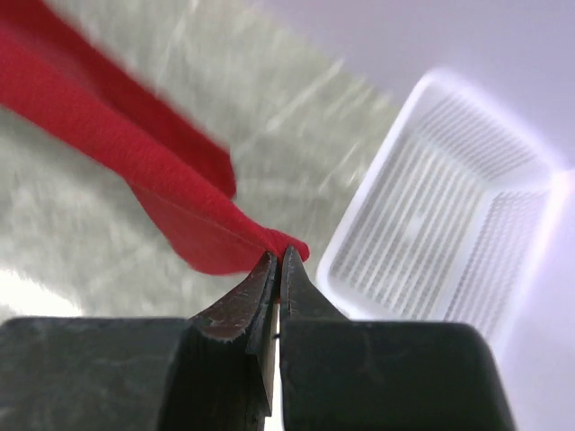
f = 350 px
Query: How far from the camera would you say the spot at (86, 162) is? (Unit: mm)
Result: 446 mm.
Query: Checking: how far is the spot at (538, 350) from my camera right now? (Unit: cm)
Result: 40.1 cm.
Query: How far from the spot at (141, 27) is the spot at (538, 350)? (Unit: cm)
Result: 64.8 cm.
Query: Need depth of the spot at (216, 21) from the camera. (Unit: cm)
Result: 50.8 cm.
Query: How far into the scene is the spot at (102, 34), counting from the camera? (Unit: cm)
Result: 46.8 cm.
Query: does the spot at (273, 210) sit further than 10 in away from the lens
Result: Yes.
